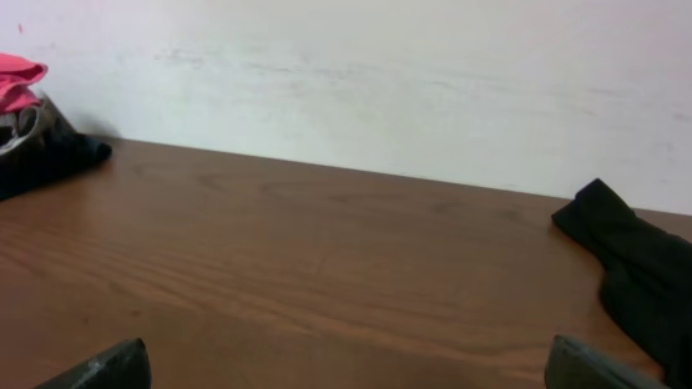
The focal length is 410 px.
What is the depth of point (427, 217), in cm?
51.0
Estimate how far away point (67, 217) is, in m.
0.464
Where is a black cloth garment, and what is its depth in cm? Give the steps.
Location: (44, 151)
Endpoints: (5, 116), (32, 189)
Span in pixels = √((32 - 5)² + (189 - 116)²) = 78 px
Actual span ≈ 9.2 cm
Distance = focal length · actual span / span in pixels = 410 · 9.2 / 78 = 48.4 cm
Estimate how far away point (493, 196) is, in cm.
57.6
